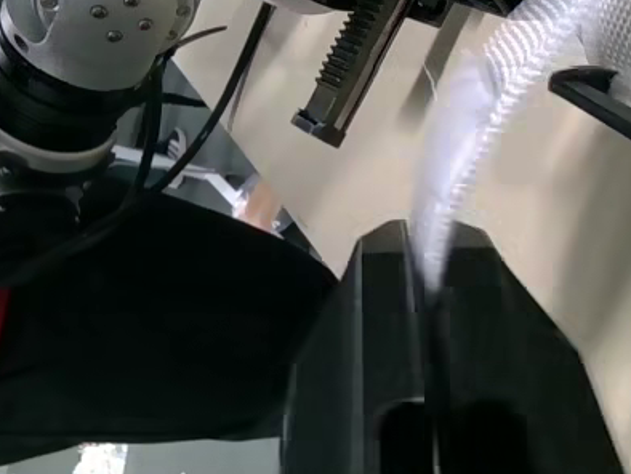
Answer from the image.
measured distance the surface at (409, 77) to the surface at (343, 160) = 42 millimetres.
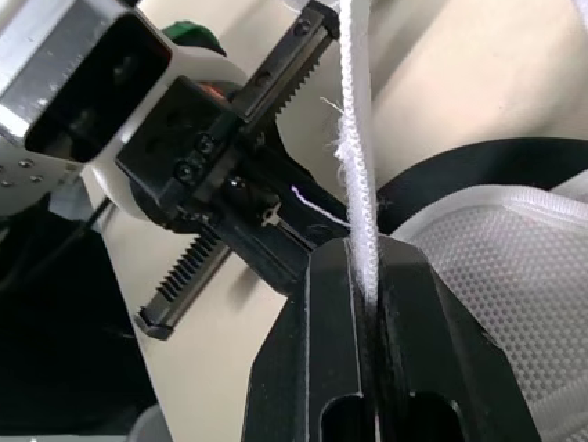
measured distance the surface at (313, 324) to the surface at (287, 196) = 90 millimetres.
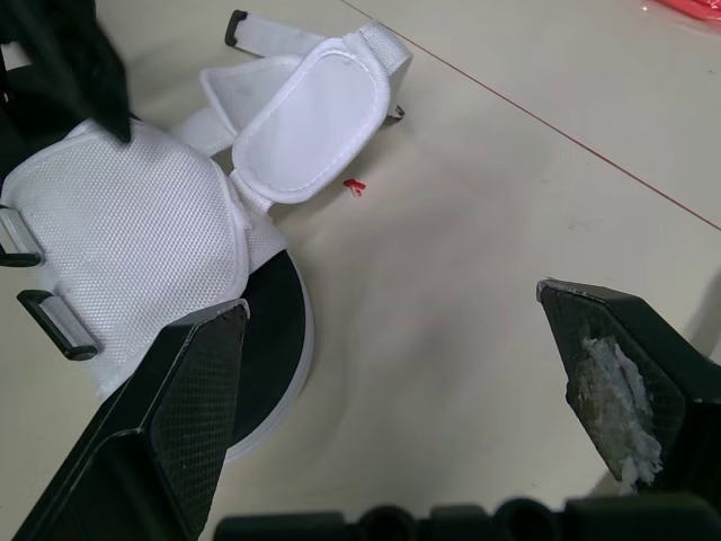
measured distance the surface at (424, 184) to the surface at (152, 397) = 219 millimetres.
